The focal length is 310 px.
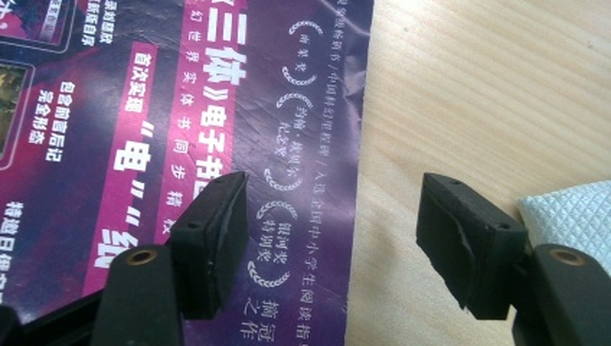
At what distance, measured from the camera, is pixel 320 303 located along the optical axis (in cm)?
10.9

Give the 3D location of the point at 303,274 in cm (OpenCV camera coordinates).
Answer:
(-0.1, 3.6, 11.1)

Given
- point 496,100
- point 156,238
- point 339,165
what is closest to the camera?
point 156,238

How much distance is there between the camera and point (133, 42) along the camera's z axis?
0.130 m

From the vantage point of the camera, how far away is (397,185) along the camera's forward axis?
0.129 m

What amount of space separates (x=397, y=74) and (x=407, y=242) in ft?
0.259

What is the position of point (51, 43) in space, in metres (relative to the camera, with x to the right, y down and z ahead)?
(-0.101, -0.051, 0.124)

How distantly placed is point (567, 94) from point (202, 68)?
178 mm

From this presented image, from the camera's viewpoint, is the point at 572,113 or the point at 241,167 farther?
the point at 572,113

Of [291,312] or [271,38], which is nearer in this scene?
[291,312]

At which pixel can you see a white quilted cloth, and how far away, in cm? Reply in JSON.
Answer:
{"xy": [568, 209], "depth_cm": 13.2}

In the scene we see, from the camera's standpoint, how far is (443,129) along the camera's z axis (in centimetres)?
14.1

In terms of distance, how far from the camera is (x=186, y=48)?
131 mm

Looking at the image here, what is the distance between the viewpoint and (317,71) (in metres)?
0.137

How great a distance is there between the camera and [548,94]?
157 millimetres

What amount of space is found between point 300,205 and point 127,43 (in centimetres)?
9.8

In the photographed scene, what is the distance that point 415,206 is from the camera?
12.7 cm
